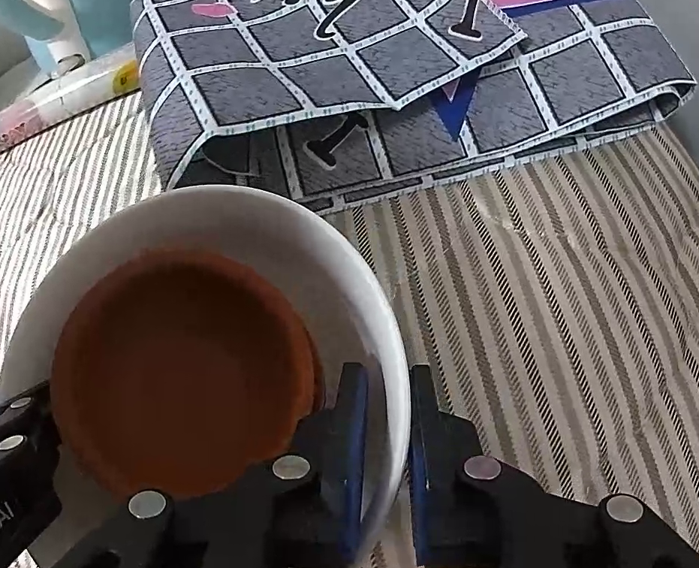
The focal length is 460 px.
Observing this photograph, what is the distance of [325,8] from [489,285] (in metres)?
0.157

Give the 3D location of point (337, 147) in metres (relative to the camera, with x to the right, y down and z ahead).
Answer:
(-0.006, -0.058, 0.193)

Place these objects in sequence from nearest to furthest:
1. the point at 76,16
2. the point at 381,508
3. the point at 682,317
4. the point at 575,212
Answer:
1. the point at 381,508
2. the point at 682,317
3. the point at 575,212
4. the point at 76,16

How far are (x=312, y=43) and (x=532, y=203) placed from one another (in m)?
0.124

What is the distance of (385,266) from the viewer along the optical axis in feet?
0.582

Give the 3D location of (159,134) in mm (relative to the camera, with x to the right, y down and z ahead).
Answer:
(-76, -57, 165)

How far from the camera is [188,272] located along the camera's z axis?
123 millimetres

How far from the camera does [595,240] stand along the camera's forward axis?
0.168 metres

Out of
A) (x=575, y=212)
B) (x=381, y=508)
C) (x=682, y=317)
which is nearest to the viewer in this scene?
(x=381, y=508)

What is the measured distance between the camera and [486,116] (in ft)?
0.625

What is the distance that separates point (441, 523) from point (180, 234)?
10.9cm

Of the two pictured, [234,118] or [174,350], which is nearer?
[174,350]

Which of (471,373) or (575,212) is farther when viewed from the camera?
(575,212)

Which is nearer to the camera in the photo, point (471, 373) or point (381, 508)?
point (381, 508)

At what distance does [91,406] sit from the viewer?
111 mm

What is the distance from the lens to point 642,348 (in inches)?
5.65

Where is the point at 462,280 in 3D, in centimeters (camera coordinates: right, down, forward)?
(4.2, -0.1, 16.9)

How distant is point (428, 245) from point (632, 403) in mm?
98

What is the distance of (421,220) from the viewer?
18.5 centimetres

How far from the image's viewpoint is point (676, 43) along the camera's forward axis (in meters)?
0.273

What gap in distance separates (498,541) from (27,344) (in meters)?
0.139

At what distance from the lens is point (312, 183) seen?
0.189m

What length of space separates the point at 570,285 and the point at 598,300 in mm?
13
